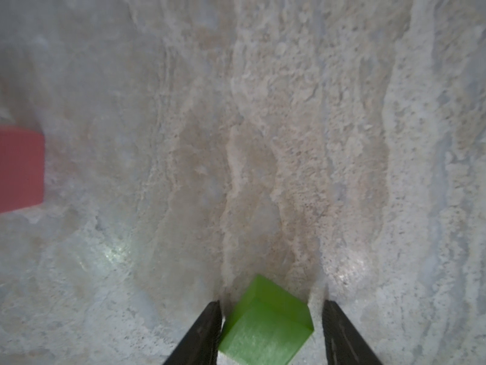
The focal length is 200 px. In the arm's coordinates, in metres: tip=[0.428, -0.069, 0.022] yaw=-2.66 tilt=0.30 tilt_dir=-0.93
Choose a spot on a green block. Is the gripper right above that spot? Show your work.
Green block: pixel (267, 325)
Going straight down, the gripper lands at: (268, 314)
Gap right in the picture ≈ 0.000 m
Gap up in the picture ≈ 0.004 m
Picture right, in the arm's axes = (cos(yaw), sin(yaw)) = (cos(-2.66), sin(-2.66)) = (-0.886, -0.463)
Picture up, in the arm's axes = (-sin(yaw), cos(yaw)) = (0.463, -0.886)
Move = gap right · picture right + gap up · picture up = 0.000 · (-0.886, -0.463) + 0.004 · (0.463, -0.886) = (0.002, -0.004) m
New position = tip + move = (0.428, -0.069) + (0.002, -0.004) = (0.430, -0.073) m
Length of the move = √(0.002² + (-0.004)²) = 0.004 m
Lined up (within 0.02 m)? 0.004 < 0.02, so yes
